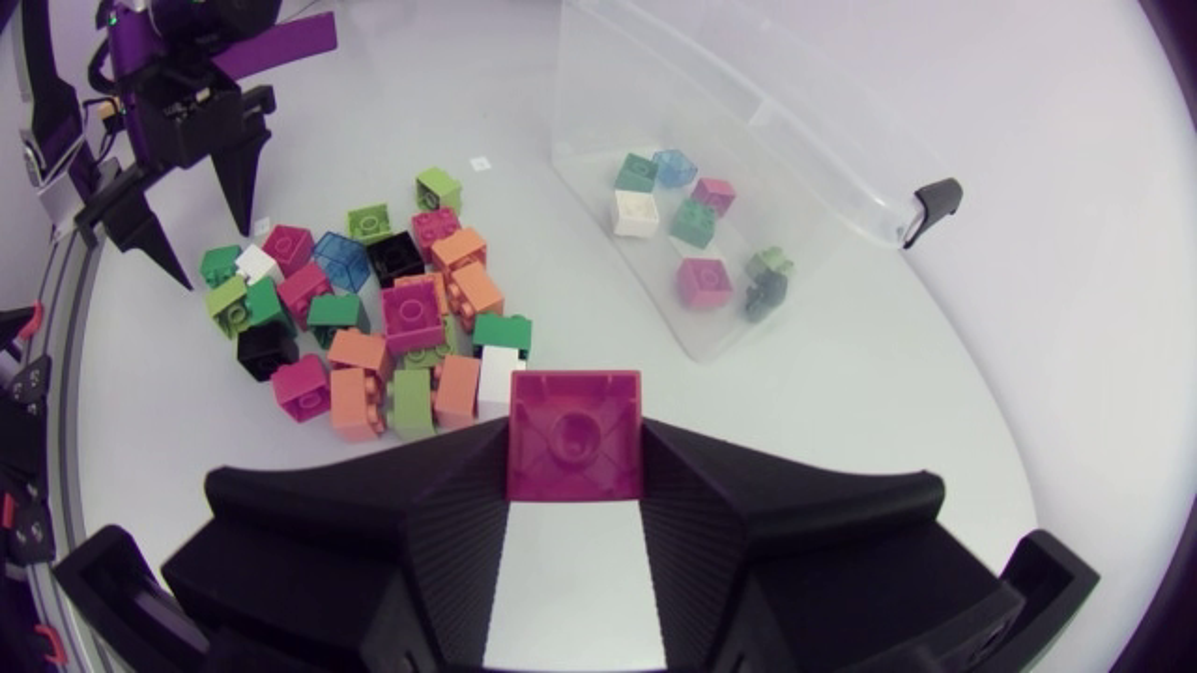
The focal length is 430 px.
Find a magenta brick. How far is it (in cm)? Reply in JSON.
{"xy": [575, 408], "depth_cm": 9.7}
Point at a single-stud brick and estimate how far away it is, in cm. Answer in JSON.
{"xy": [339, 253], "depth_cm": 23.5}
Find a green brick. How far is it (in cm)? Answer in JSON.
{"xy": [217, 264], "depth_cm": 20.8}
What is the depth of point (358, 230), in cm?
27.1
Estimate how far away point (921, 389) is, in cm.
32.1
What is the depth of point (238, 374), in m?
0.205
